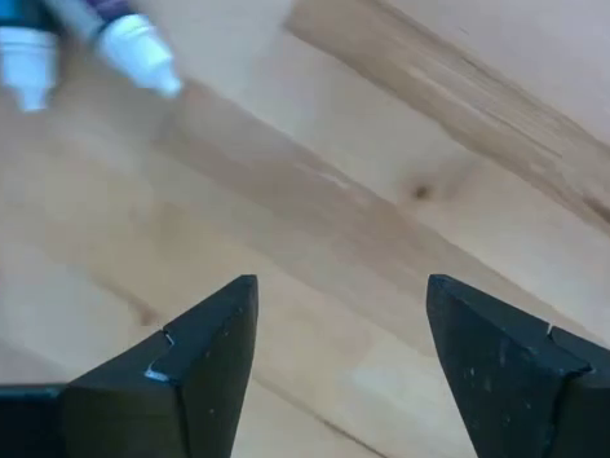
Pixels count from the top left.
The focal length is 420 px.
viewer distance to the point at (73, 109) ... 154 millimeters
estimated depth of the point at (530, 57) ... 141 millimeters
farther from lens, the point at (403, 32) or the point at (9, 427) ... The point at (403, 32)
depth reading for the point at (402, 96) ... 146 millimeters
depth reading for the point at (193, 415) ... 64 millimeters
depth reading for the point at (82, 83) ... 151 millimeters
